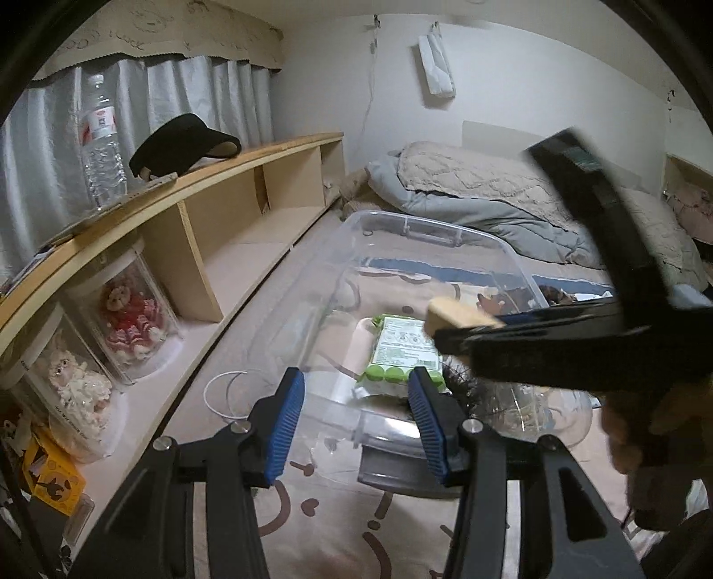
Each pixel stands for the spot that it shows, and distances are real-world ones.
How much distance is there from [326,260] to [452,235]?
0.826ft

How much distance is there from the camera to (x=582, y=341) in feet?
0.21

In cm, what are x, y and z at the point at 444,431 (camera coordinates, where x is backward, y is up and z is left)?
(-8.1, -4.2, -3.0)

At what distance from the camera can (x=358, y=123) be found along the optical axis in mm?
1083

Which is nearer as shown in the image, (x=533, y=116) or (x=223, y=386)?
(x=223, y=386)

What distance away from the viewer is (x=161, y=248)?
0.40m

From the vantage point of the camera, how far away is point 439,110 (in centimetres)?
96.4

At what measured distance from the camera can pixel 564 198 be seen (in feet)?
0.24

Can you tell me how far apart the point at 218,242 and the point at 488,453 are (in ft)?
2.96

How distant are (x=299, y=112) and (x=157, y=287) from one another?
1.16 meters

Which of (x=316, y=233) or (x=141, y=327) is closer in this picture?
(x=141, y=327)

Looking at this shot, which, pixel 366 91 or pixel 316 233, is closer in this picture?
pixel 316 233

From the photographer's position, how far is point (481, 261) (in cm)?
43.3

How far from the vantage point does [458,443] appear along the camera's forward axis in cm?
7.6

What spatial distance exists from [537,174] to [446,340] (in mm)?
1003

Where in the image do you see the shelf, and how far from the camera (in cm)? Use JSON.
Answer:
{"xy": [249, 156], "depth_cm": 49.8}

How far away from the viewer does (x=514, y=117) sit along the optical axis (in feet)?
2.88

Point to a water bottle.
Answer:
[101,142]

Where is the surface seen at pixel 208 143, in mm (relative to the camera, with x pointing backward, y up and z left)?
(-358, 276, 248)
